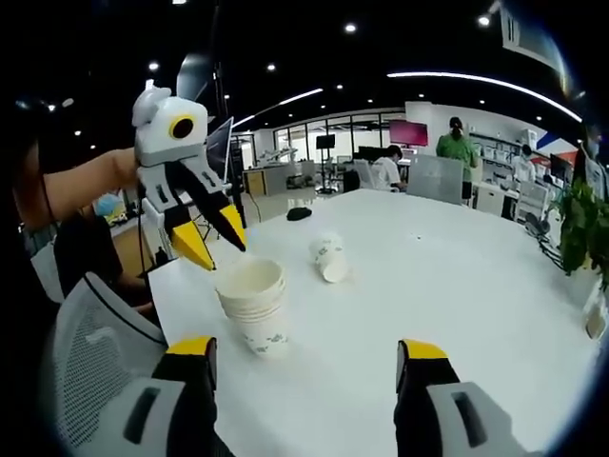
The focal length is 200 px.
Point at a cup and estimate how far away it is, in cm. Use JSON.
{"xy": [326, 248], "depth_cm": 38.0}
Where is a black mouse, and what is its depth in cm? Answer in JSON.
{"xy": [297, 213], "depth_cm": 72.2}
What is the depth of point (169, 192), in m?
0.160
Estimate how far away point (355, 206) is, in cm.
84.8
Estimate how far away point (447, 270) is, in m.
0.353
